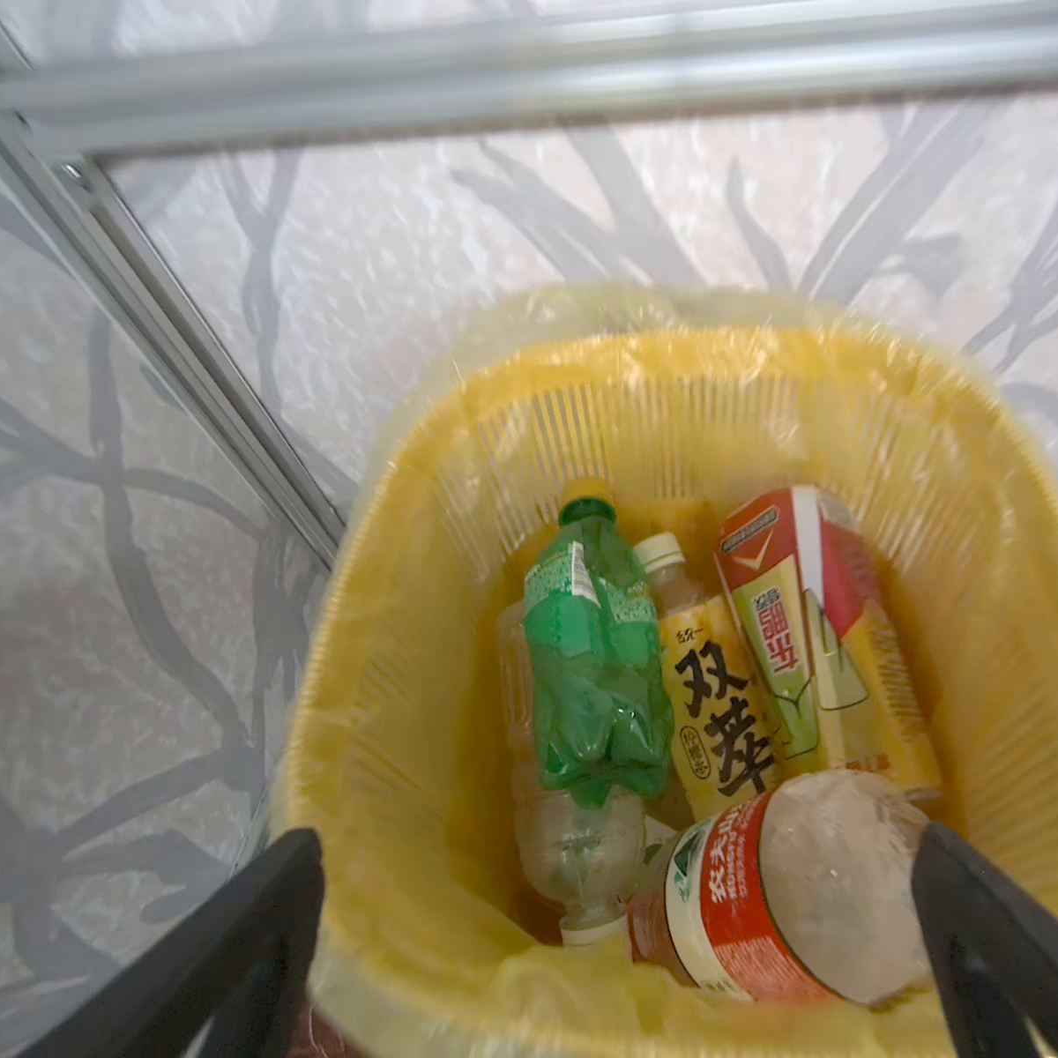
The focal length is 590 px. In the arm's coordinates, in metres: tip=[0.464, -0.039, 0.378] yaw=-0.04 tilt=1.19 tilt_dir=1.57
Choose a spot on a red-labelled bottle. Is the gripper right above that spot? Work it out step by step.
Red-labelled bottle: pixel (779, 888)
Where the gripper would land: (638, 951)
Gap right in the image ≈ 0.042 m
Gap up in the image ≈ 0.018 m
Image right, in the arm's axes = (cos(yaw), sin(yaw)) = (cos(-0.04), sin(-0.04)) = (0.999, -0.040)
Image up, in the arm's axes = (-sin(yaw), cos(yaw)) = (0.040, 0.999)
Move = gap right × image right + gap up × image up = 0.042 × (0.999, -0.040) + 0.018 × (0.040, 0.999) = (0.043, 0.016) m
Target = tip + move = (0.464, -0.039) + (0.043, 0.016) = (0.507, -0.023) m
Distance to move = √(0.043² + 0.016²) = 0.046 m
Lined up (within 0.02 m)? 0.046 ≥ 0.02, so no
